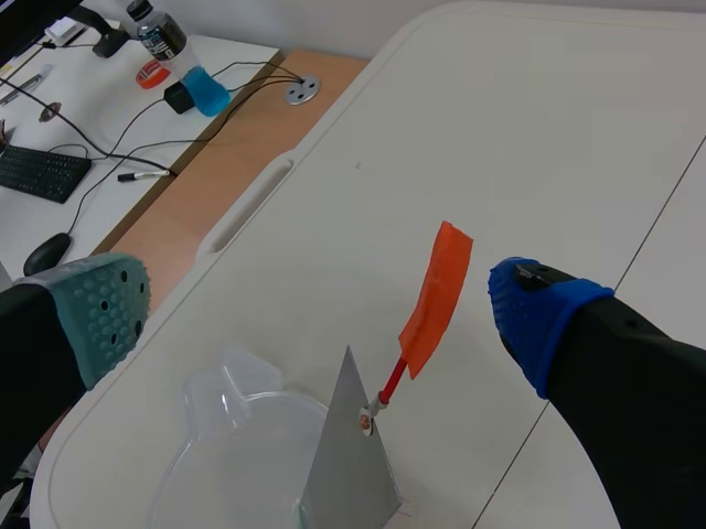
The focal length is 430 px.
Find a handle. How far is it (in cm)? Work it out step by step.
Position in the image: (244, 208)
Edge pixels: (199, 260), (291, 153)
Span in pixels = sqrt((291 - 199)**2 + (260 - 153)**2) = 141 px
Physical span ~ 12.2 cm
Distance = focal length * physical span / span in pixels = 430 * 12.2 / 141 = 37.2 cm
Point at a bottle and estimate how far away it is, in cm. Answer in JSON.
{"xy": [160, 33], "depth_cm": 72.2}
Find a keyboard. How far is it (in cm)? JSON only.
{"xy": [40, 173], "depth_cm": 97.9}
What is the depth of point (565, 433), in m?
0.208
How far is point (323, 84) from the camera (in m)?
0.792
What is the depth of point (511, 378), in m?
0.229
